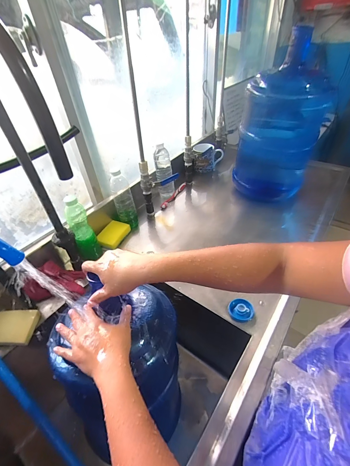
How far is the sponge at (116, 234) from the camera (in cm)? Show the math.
Edge pixels: (124, 223), (102, 246)
True size ≈ 10.5 cm
Apparent size = √((124 - 102)² + (246 - 223)²) = 32 px
Focal length ≈ 240 px
Distance from the camera = focal length × true size / apparent size = 240 × 10.5 / 32 = 78.8 cm
